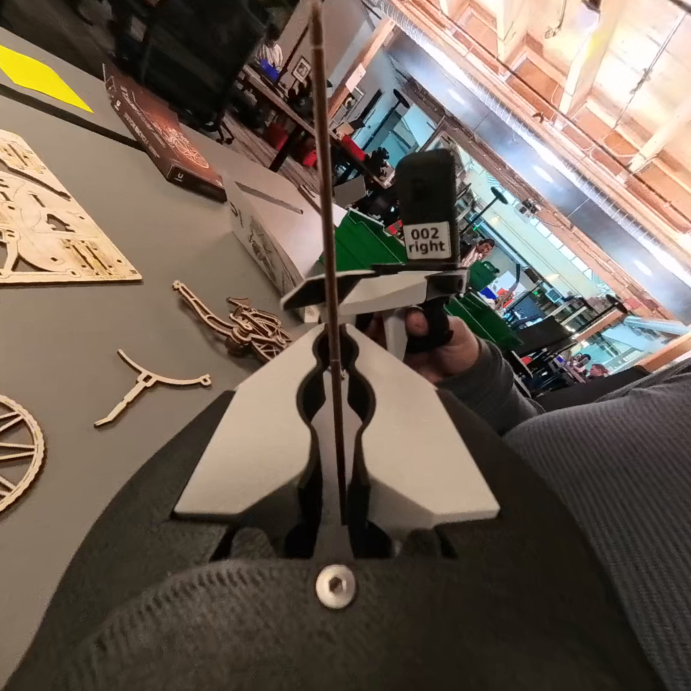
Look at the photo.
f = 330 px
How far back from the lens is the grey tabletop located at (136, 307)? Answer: roughly 9.4 inches
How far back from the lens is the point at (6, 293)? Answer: roughly 7.1 inches
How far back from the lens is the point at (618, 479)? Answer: roughly 7.1 inches
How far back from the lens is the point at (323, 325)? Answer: roughly 5.0 inches
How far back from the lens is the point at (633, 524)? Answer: roughly 6.3 inches
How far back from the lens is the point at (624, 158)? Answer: roughly 192.8 inches
